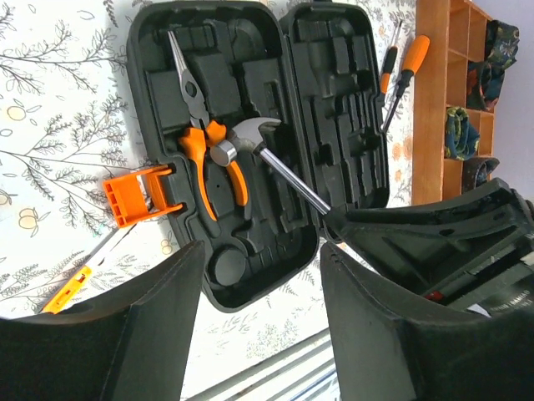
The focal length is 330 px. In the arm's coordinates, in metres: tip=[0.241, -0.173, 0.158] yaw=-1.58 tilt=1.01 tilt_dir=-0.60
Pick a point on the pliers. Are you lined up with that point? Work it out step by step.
Pliers: pixel (204, 133)
Going straight down, the gripper lands at: (153, 217)
Error right in the image ≈ 0.044 m
Error up in the image ≈ 0.065 m
Image right, in the arm's axes = (cos(yaw), sin(yaw)) = (cos(-1.58), sin(-1.58)) = (-0.009, -1.000)
Image up, in the arm's axes = (-sin(yaw), cos(yaw)) = (1.000, -0.009)
Move = error right × image right + error up × image up = 0.044 × (-0.009, -1.000) + 0.065 × (1.000, -0.009) = (0.065, -0.045) m
New position = tip + move = (0.241, -0.173) + (0.065, -0.045) = (0.306, -0.218) m
Length of the move = √(0.065² + (-0.045)²) = 0.079 m
Lined up (within 0.02 m)? 0.079 ≥ 0.02, so no
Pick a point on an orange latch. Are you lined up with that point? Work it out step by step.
Orange latch: pixel (123, 191)
Going straight down, the gripper lands at: (153, 217)
Error right in the image ≈ -0.017 m
Error up in the image ≈ 0.019 m
Image right, in the arm's axes = (cos(yaw), sin(yaw)) = (cos(-1.58), sin(-1.58)) = (-0.009, -1.000)
Image up, in the arm's axes = (-sin(yaw), cos(yaw)) = (1.000, -0.009)
Move = error right × image right + error up × image up = -0.017 × (-0.009, -1.000) + 0.019 × (1.000, -0.009) = (0.019, 0.017) m
New position = tip + move = (0.241, -0.173) + (0.019, 0.017) = (0.260, -0.156) m
Length of the move = √(0.019² + 0.017²) = 0.025 m
Lined up (within 0.02 m)? 0.025 ≥ 0.02, so no
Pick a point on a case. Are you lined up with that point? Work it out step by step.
Case: pixel (303, 70)
Going straight down, the gripper lands at: (153, 217)
Error right in the image ≈ 0.164 m
Error up in the image ≈ 0.140 m
Image right, in the arm's axes = (cos(yaw), sin(yaw)) = (cos(-1.58), sin(-1.58)) = (-0.009, -1.000)
Image up, in the arm's axes = (-sin(yaw), cos(yaw)) = (1.000, -0.009)
Move = error right × image right + error up × image up = 0.164 × (-0.009, -1.000) + 0.140 × (1.000, -0.009) = (0.139, -0.165) m
New position = tip + move = (0.241, -0.173) + (0.139, -0.165) = (0.380, -0.338) m
Length of the move = √(0.139² + (-0.165)²) = 0.216 m
Lined up (within 0.02 m)? 0.216 ≥ 0.02, so no
